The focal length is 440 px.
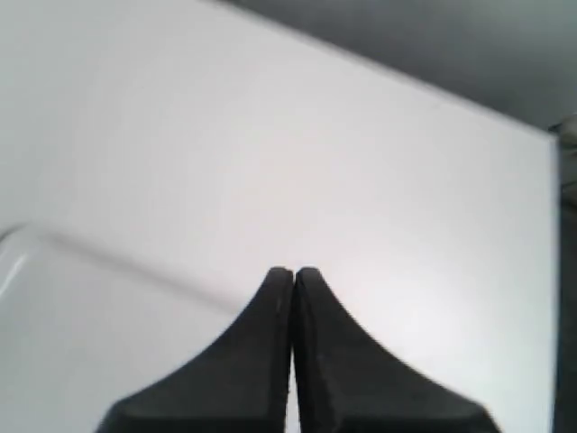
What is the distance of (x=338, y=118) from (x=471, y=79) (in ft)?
0.790

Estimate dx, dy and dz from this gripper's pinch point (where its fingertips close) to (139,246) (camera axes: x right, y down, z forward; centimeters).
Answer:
(-11.2, 0.3, 21.3)

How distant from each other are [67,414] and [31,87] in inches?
9.52

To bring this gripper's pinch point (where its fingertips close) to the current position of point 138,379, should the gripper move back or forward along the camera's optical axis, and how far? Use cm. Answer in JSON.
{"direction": "forward", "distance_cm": 19.1}

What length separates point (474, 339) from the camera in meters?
0.393

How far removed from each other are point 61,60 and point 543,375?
49.5 cm

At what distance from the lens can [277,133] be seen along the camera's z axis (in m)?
0.400

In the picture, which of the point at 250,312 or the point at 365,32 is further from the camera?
the point at 365,32

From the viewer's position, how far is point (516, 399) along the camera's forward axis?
38.9 cm

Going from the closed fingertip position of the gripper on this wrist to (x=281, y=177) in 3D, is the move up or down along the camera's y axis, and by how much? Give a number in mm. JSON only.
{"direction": "up", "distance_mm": 52}

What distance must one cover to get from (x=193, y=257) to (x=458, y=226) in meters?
0.249

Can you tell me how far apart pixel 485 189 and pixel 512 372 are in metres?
0.170

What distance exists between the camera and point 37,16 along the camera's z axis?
37.1cm

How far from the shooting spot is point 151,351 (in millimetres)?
318

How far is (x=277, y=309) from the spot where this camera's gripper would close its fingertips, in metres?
0.031

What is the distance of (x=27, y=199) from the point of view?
1.064ft

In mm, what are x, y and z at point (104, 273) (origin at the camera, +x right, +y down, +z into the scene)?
(-132, 55, 322)

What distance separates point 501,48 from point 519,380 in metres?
0.354

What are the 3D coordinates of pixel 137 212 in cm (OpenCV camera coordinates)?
(-11.5, 1.1, 34.3)

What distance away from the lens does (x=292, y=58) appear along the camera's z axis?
17.02 inches

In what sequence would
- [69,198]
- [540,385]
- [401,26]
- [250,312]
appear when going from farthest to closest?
[401,26]
[540,385]
[69,198]
[250,312]

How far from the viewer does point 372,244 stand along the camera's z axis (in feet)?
1.289

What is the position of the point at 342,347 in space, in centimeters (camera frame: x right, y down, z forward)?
(0.9, 2.6, 7.7)

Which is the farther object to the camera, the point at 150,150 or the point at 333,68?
the point at 333,68

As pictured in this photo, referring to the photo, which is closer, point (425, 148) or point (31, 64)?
point (31, 64)

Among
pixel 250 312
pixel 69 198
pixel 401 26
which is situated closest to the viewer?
pixel 250 312

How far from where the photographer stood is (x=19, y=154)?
33.2 cm
